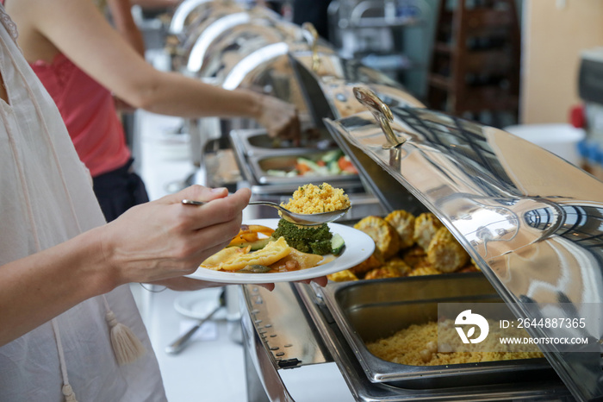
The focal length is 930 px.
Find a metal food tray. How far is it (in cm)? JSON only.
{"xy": [418, 307], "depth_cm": 130.2}
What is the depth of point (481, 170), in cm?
107.9
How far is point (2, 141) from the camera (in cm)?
109.0
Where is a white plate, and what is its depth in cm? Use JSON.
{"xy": [340, 263], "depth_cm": 113.0}
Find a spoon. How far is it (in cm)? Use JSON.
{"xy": [289, 213], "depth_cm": 113.8}
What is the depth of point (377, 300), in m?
1.30
